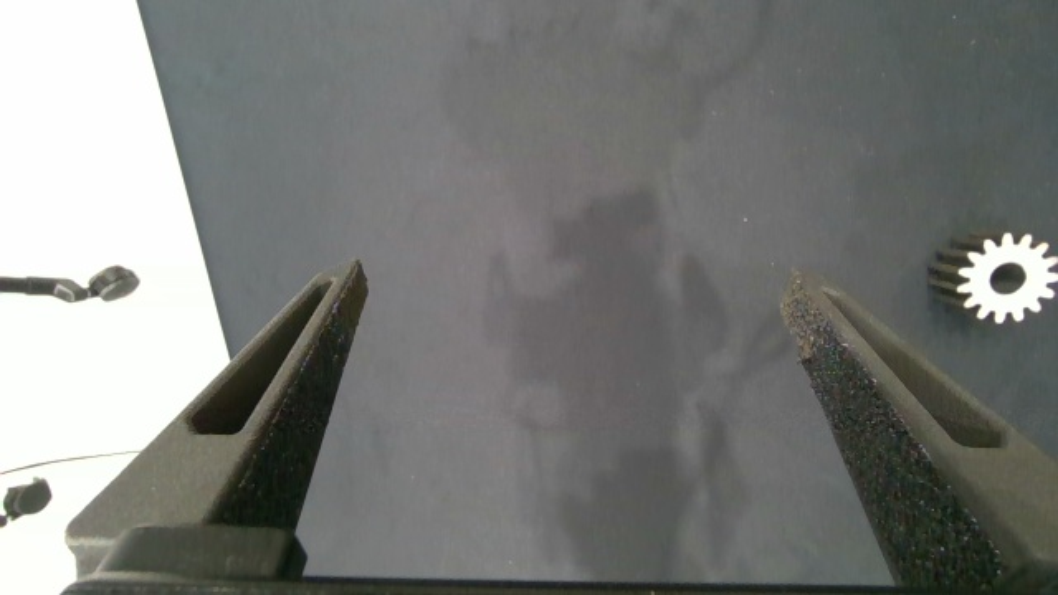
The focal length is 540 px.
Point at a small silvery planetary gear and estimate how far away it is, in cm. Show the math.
Position in the image: (989, 273)
Opposite edges: (993, 233), (993, 314)
Span in the image = 314 - 233 = 81 px
Physical span ≈ 3.9 cm
Depth = focal length * physical span / span in the image = 540 * 3.9 / 81 = 26.0 cm
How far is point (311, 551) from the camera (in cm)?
36.8
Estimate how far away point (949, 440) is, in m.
0.078
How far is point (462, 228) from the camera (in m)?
0.311
